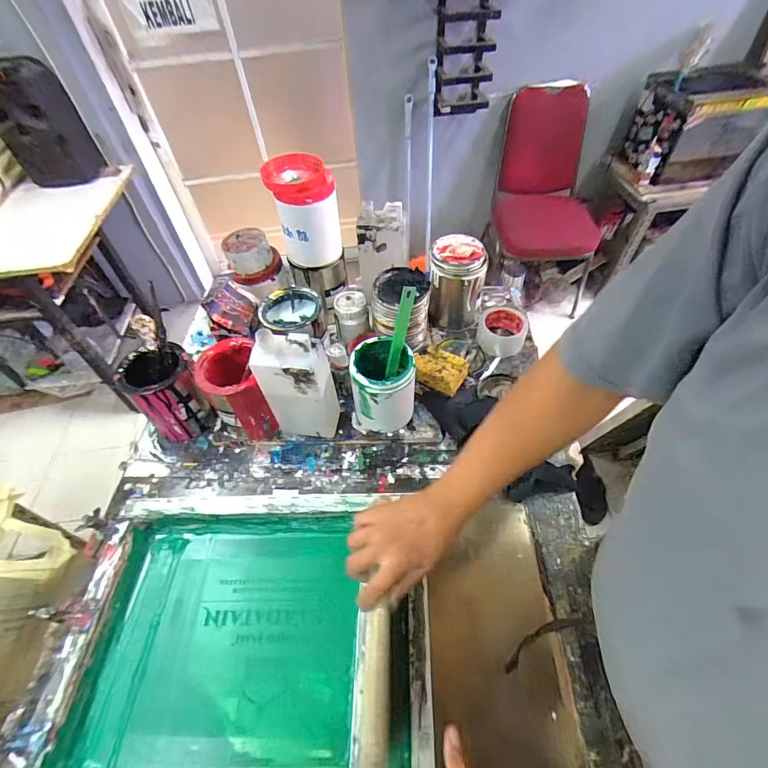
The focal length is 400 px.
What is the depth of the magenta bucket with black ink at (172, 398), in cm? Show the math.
Edge pixels: (144, 349), (189, 440)
True span ≈ 17.5 cm
Span in the image = √((189 − 144)² + (440 − 349)²) = 102 px
Distance from the camera = focal length × true span ÷ span in the image = 400 × 17.5 ÷ 102 = 68.6 cm
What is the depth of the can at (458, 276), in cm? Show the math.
Edge pixels: (457, 233), (455, 331)
True span ≈ 20.3 cm
Span in the image = √((457 − 455)² + (331 − 233)²) = 98 px
Distance from the camera = focal length × true span ÷ span in the image = 400 × 20.3 ÷ 98 = 82.9 cm
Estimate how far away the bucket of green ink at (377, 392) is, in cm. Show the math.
Edge pixels: (382, 336), (382, 433)
True span ≈ 16.0 cm
Span in the image = 433 − 336 = 97 px
Distance from the camera = focal length × true span ÷ span in the image = 400 × 16.0 ÷ 97 = 66.0 cm
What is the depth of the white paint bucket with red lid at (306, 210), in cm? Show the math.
Edge pixels: (289, 152), (326, 266)
True span ≈ 20.9 cm
Span in the image = √((326 − 289)² + (266 − 152)²) = 120 px
Distance from the camera = focal length × true span ÷ span in the image = 400 × 20.9 ÷ 120 = 69.7 cm
